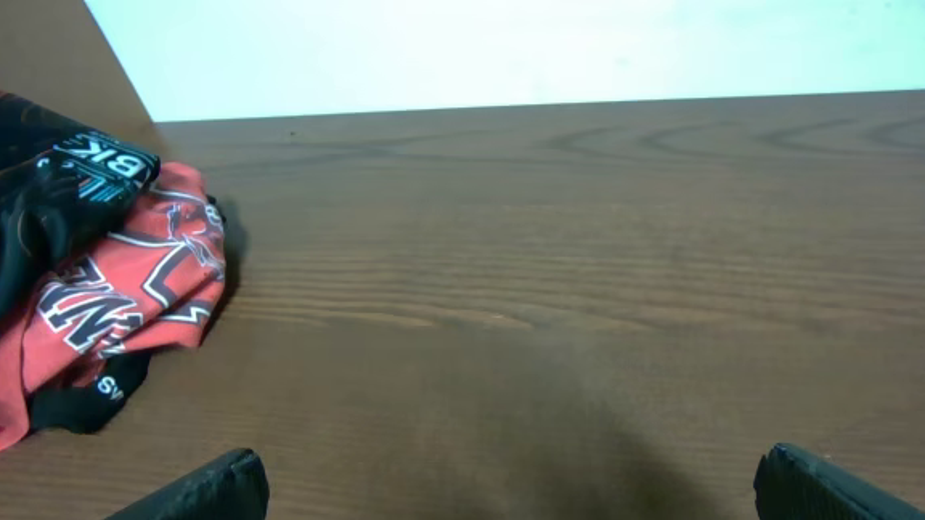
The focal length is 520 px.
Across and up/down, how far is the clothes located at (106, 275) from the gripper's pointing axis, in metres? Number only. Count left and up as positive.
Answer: (+0.259, -0.065)
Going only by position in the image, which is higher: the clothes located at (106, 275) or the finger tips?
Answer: the clothes located at (106, 275)
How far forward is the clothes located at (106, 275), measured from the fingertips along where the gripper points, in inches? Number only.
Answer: 9.0
